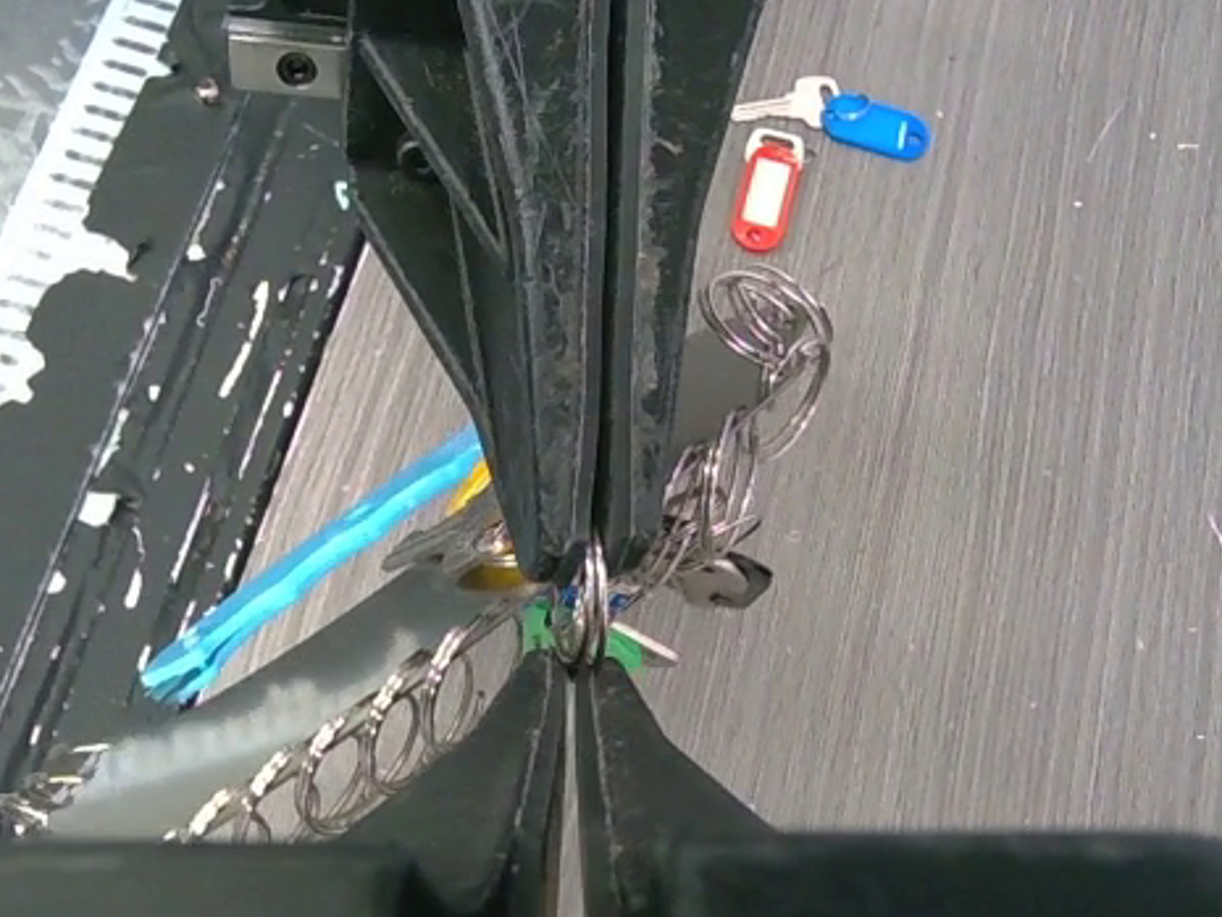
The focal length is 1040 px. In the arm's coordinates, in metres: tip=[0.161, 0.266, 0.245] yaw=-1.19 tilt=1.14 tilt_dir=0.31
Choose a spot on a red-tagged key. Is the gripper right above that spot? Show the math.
Red-tagged key: at (771, 153)
Going straight down, the gripper lands at: (570, 676)
Offset right in the picture ≈ 0.115 m
Offset up in the picture ≈ 0.255 m
Picture right, in the arm's axes = (cos(yaw), sin(yaw)) = (cos(-1.19), sin(-1.19)) = (0.372, -0.928)
Picture up, in the arm's axes = (-sin(yaw), cos(yaw)) = (0.928, 0.372)
Move = offset right × picture right + offset up × picture up = 0.115 × (0.372, -0.928) + 0.255 × (0.928, 0.372) = (0.279, -0.012) m
Target = tip + move = (0.161, 0.266) + (0.279, -0.012) = (0.440, 0.254) m
Distance to move = √(0.279² + (-0.012)²) = 0.279 m
Lined up (within 0.02 m)? 0.279 ≥ 0.02, so no
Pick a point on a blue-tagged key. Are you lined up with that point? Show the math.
Blue-tagged key: at (858, 122)
Going straight down, the gripper lands at: (570, 676)
Offset right in the picture ≈ 0.156 m
Offset up in the picture ≈ 0.276 m
Picture right, in the arm's axes = (cos(yaw), sin(yaw)) = (cos(-1.19), sin(-1.19)) = (0.372, -0.928)
Picture up, in the arm's axes = (-sin(yaw), cos(yaw)) = (0.928, 0.372)
Move = offset right × picture right + offset up × picture up = 0.156 × (0.372, -0.928) + 0.276 × (0.928, 0.372) = (0.314, -0.042) m
Target = tip + move = (0.161, 0.266) + (0.314, -0.042) = (0.475, 0.224) m
Distance to move = √(0.314² + (-0.042)²) = 0.317 m
Lined up (within 0.02 m)? 0.317 ≥ 0.02, so no
